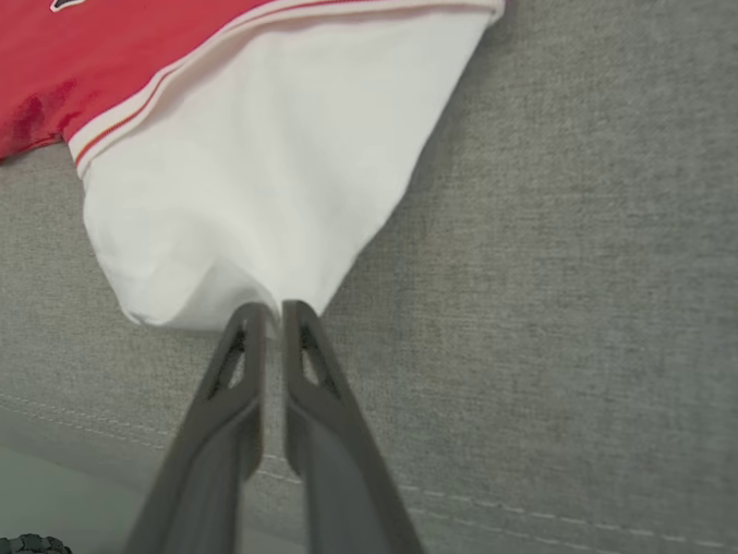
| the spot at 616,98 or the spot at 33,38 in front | the spot at 616,98 |
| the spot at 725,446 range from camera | 11.6 centimeters |
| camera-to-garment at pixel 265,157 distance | 14.4 centimeters |
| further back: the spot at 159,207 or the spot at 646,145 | the spot at 159,207 |
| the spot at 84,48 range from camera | 21.2 centimeters |
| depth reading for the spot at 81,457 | 20.4 centimeters |
